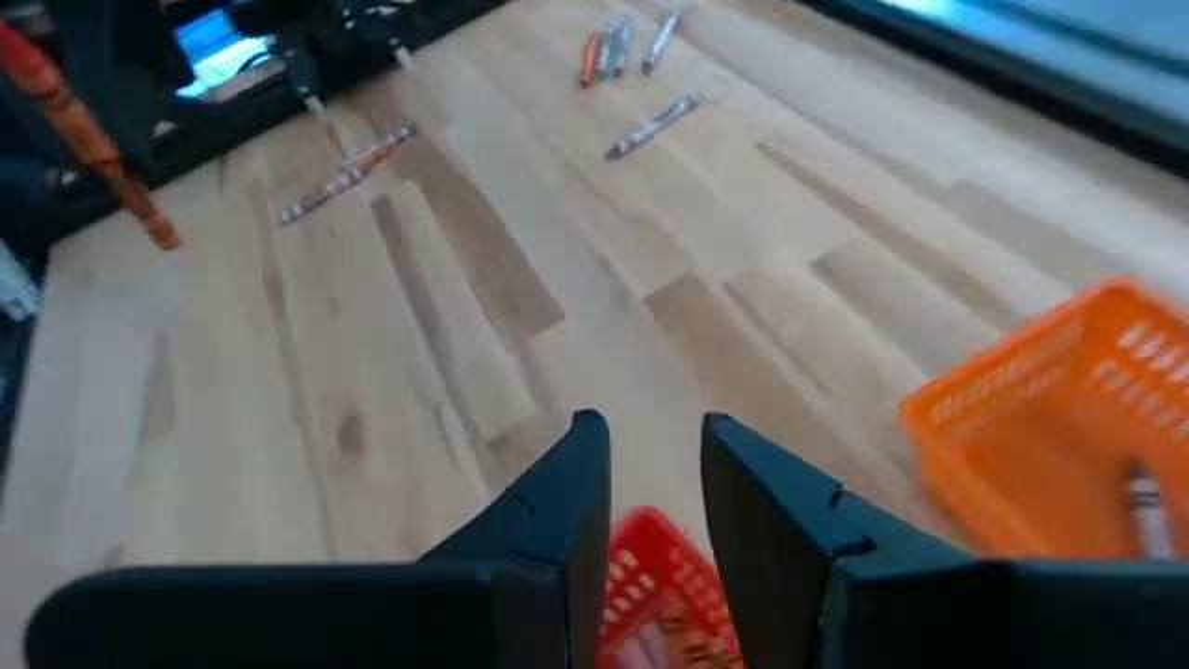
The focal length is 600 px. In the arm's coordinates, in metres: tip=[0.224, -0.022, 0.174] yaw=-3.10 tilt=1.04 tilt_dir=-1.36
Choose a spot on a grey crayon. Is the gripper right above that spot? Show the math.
Grey crayon: pixel (688, 103)
Where the gripper would land: (753, 639)
Offset right in the picture ≈ 0.006 m, after correcting for the viewing angle (in raw pixels, the point is left of the landing spot)
Offset up in the picture ≈ 0.384 m
Picture right, in the arm's axes = (cos(yaw), sin(yaw)) = (cos(-3.10), sin(-3.10)) = (-0.999, -0.042)
Picture up, in the arm's axes = (-sin(yaw), cos(yaw)) = (0.042, -0.999)
Move = offset right × picture right + offset up × picture up = 0.006 × (-0.999, -0.042) + 0.384 × (0.042, -0.999) = (0.010, -0.384) m
Target = tip + move = (0.224, -0.022) + (0.010, -0.384) = (0.234, -0.406) m
Length of the move = √(0.010² + (-0.384)²) = 0.384 m
Lined up (within 0.02 m)? 0.384 ≥ 0.02, so no
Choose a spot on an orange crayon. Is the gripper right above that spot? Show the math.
Orange crayon: pixel (34, 73)
Where the gripper would land: (753, 639)
Offset right in the picture ≈ -0.155 m
Offset up in the picture ≈ 0.102 m
Picture right, in the arm's axes = (cos(yaw), sin(yaw)) = (cos(-3.10), sin(-3.10)) = (-0.999, -0.042)
Picture up, in the arm's axes = (-sin(yaw), cos(yaw)) = (0.042, -0.999)
Move = offset right × picture right + offset up × picture up = -0.155 × (-0.999, -0.042) + 0.102 × (0.042, -0.999) = (0.159, -0.095) m
Target = tip + move = (0.224, -0.022) + (0.159, -0.095) = (0.383, -0.117) m
Length of the move = √(0.159² + (-0.095)²) = 0.185 m
Lined up (within 0.02 m)? 0.185 ≥ 0.02, so no
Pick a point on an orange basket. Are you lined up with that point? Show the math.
Orange basket: pixel (1059, 407)
Where the gripper would land: (753, 639)
Offset right in the picture ≈ 0.151 m
Offset up in the picture ≈ 0.087 m
Picture right, in the arm's axes = (cos(yaw), sin(yaw)) = (cos(-3.10), sin(-3.10)) = (-0.999, -0.042)
Picture up, in the arm's axes = (-sin(yaw), cos(yaw)) = (0.042, -0.999)
Move = offset right × picture right + offset up × picture up = 0.151 × (-0.999, -0.042) + 0.087 × (0.042, -0.999) = (-0.147, -0.093) m
Target = tip + move = (0.224, -0.022) + (-0.147, -0.093) = (0.077, -0.115) m
Length of the move = √((-0.147)² + (-0.093)²) = 0.174 m
Lined up (within 0.02 m)? 0.174 ≥ 0.02, so no
